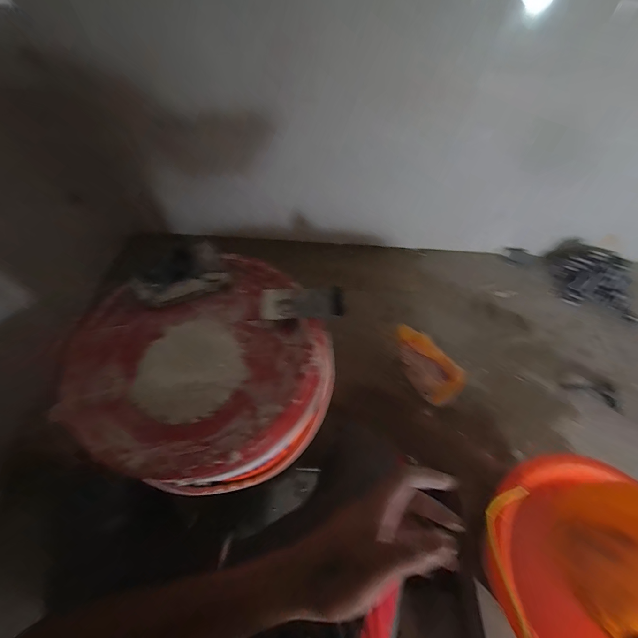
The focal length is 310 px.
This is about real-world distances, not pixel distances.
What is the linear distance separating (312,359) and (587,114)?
1015 millimetres

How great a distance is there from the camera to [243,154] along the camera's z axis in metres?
0.729

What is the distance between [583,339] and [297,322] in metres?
0.867

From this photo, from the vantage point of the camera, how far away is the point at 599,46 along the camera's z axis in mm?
719

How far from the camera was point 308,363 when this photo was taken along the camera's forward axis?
14.36 inches

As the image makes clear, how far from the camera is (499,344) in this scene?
2.674 feet

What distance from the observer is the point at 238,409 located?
345 millimetres

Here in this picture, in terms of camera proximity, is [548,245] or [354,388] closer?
[354,388]

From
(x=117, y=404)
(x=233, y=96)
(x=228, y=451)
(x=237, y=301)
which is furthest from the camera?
(x=233, y=96)

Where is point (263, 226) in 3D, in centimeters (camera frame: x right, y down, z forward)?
(-17.3, -28.9, 96.6)

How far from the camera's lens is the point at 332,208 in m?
1.029

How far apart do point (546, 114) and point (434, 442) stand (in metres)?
0.911

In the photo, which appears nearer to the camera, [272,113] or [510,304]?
[272,113]

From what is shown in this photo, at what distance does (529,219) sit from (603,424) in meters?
0.629

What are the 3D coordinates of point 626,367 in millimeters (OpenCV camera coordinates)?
(778, 123, 784)

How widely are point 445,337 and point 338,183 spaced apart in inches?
22.49

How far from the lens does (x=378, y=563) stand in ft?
0.691

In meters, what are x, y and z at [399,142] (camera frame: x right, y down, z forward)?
(0.242, -0.530, 0.933)

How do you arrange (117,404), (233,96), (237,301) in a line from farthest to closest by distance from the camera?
(233,96)
(237,301)
(117,404)

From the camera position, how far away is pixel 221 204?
839 mm

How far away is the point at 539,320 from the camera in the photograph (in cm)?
87.4

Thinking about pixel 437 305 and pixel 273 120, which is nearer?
pixel 273 120

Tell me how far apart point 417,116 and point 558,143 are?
395mm
